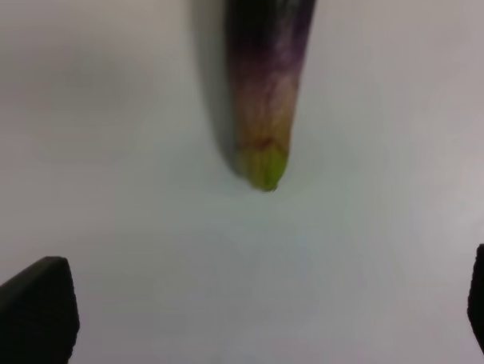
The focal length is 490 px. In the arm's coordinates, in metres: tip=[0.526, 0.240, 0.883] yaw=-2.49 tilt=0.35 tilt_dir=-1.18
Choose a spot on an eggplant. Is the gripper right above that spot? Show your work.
Eggplant: pixel (270, 12)
Spot straight below the gripper: (238, 207)
Error right in the image: about 0.013 m
Error up in the image: about 0.089 m
Image right, in the arm's axes = (cos(yaw), sin(yaw)) = (cos(-2.49), sin(-2.49)) = (-0.795, -0.606)
Image up, in the arm's axes = (-sin(yaw), cos(yaw)) = (0.606, -0.795)
Move = error right * image right + error up * image up = 0.013 * (-0.795, -0.606) + 0.089 * (0.606, -0.795) = (0.044, -0.079) m
New position = tip + move = (0.526, 0.240) + (0.044, -0.079) = (0.570, 0.161) m
Distance to move = sqrt(0.044^2 + (-0.079)^2) = 0.090 m
Lined up (within 0.02 m)? 0.090 >= 0.02, so no
